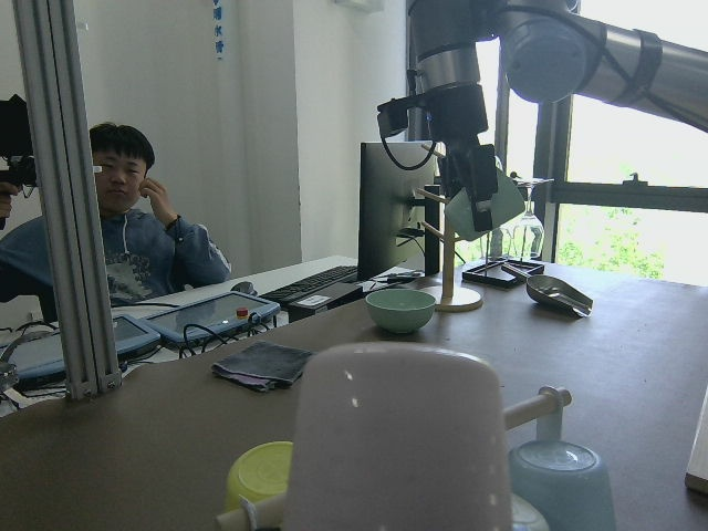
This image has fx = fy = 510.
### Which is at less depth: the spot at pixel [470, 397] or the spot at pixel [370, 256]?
The spot at pixel [470, 397].

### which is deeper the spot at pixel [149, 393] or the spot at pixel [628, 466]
The spot at pixel [149, 393].

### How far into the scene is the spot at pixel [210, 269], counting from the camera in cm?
160.0 centimeters.

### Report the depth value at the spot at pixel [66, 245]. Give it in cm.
67.4 centimeters.

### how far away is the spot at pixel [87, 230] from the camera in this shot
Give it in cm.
68.8 centimeters.

